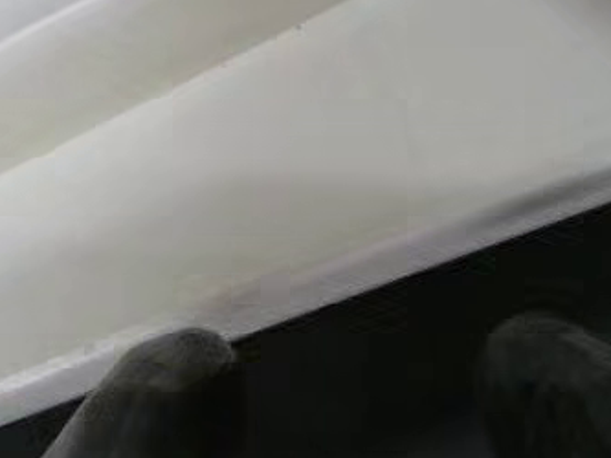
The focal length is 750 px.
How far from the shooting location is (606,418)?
6.8cm

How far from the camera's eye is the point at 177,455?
0.068m

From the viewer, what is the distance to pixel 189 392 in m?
0.078

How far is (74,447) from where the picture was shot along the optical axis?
68mm

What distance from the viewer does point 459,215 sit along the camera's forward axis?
101 millimetres

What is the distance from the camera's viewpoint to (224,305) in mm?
109

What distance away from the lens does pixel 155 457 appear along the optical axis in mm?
66

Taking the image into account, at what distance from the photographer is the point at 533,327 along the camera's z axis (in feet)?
0.298
